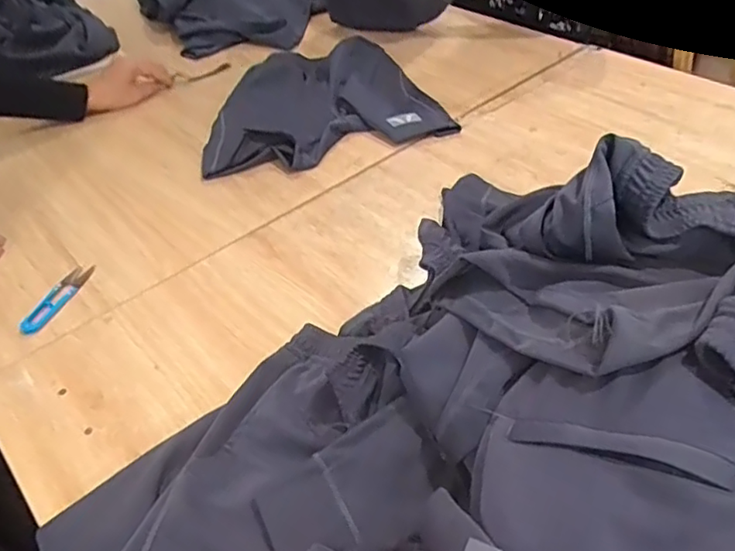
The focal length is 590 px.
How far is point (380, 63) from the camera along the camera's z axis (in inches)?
41.97

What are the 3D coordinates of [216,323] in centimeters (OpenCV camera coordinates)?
(-17.4, 5.5, 68.1)

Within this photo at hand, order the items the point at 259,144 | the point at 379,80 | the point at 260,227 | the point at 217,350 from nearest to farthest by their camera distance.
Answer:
the point at 217,350 < the point at 260,227 < the point at 259,144 < the point at 379,80

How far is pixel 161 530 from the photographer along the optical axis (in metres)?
0.477

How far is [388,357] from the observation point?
0.521 metres

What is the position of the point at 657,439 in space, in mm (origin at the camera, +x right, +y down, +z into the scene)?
(170, 96, 345)

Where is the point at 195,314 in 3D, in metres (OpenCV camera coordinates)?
(-0.200, 0.046, 0.688)

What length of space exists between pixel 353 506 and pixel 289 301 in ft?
0.978

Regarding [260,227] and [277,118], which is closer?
[260,227]

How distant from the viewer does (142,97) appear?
1.071 meters

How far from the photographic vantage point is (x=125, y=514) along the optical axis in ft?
1.616

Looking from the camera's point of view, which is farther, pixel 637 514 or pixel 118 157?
pixel 118 157

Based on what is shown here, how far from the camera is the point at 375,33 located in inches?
47.97

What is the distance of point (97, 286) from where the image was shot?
2.446 ft

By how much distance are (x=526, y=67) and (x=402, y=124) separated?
0.333m

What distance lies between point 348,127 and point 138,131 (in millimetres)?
346

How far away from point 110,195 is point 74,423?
1.249 feet

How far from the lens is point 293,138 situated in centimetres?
91.4

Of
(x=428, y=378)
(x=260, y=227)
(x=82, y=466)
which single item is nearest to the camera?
(x=428, y=378)

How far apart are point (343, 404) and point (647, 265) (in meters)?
0.272

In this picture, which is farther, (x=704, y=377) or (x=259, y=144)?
(x=259, y=144)

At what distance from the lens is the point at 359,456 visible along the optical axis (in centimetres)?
48.3

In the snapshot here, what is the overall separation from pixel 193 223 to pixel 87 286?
0.162m
